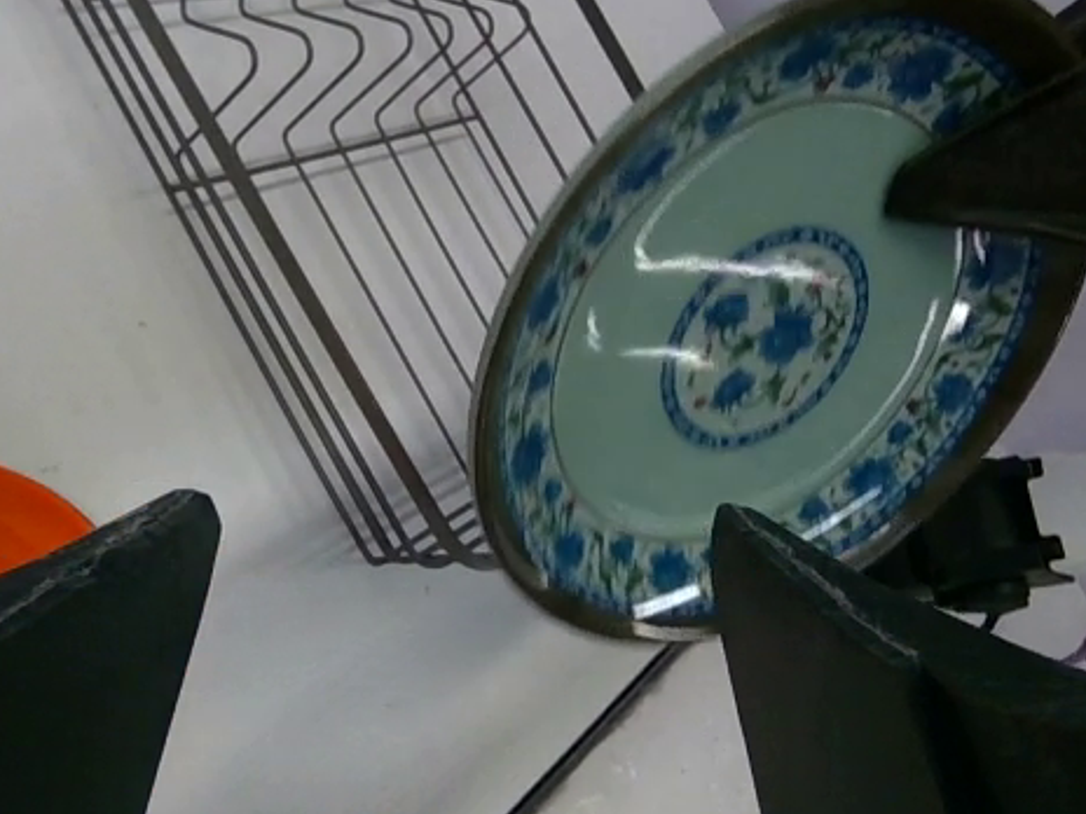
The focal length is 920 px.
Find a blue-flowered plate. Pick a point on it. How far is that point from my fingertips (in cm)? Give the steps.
Where the fingertips would meet: pixel (456, 521), depth ≈ 14.9 cm
Blue-flowered plate: pixel (724, 333), depth ≈ 19.9 cm
Ahead = object depth - fingertip depth = 19.9 - 14.9 = 5.0 cm
Right of the fingertips ≈ 5.6 cm
Down from the fingertips ≈ -3.5 cm
Distance = √(ahead² + right² + down²) = √(5.0² + 5.6² + (-3.5)²) = 8.3 cm
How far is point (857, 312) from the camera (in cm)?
20.7
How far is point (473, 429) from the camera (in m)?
0.167
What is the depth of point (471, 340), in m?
0.510
